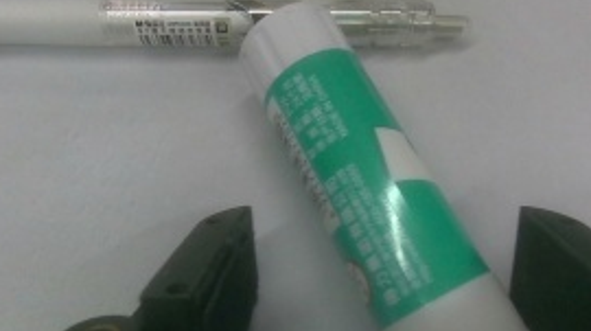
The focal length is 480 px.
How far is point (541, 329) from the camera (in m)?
0.08
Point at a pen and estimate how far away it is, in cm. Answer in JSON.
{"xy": [381, 20], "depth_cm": 12.9}
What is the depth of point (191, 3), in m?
0.12
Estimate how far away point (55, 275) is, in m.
0.10
